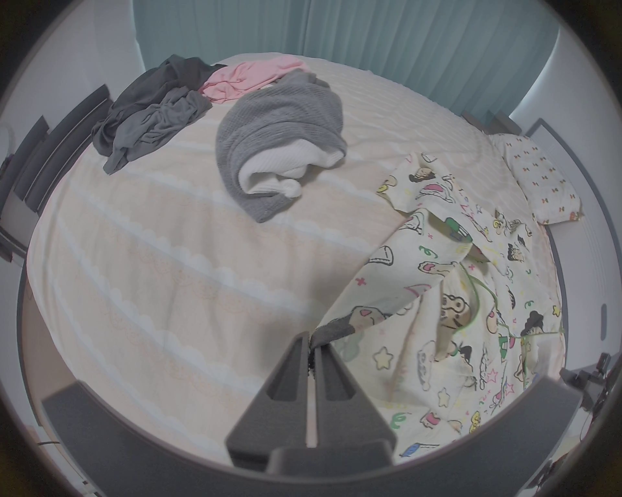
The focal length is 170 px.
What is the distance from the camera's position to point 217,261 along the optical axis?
145 mm

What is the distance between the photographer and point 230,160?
14.2cm

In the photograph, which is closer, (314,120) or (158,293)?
(158,293)

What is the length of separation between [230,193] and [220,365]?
0.170 metres

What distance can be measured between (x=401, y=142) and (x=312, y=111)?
231 mm

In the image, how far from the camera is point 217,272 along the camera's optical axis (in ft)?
0.461

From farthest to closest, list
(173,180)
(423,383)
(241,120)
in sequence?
(173,180) → (241,120) → (423,383)

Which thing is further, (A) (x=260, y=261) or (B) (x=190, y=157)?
(B) (x=190, y=157)

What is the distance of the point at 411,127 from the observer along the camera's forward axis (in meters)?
0.333

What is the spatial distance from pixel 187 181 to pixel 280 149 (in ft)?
0.441

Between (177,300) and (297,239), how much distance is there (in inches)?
5.06

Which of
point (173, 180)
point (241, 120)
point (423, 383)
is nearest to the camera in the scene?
point (423, 383)

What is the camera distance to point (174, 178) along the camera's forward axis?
6.94 inches

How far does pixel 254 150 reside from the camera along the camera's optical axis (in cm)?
13.0

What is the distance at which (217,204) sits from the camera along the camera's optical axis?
170 millimetres

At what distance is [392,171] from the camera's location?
231 mm

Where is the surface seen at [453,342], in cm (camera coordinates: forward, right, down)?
(12.8, 15.0, 9.9)

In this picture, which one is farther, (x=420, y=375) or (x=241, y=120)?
(x=241, y=120)

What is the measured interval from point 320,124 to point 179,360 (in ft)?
0.896

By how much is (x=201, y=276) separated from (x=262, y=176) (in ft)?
0.361

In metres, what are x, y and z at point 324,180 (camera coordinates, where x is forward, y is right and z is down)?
(0.202, 0.018, -0.085)

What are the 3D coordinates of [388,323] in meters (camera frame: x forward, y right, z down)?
(0.141, 0.074, 0.071)

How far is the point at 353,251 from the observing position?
16.9 cm
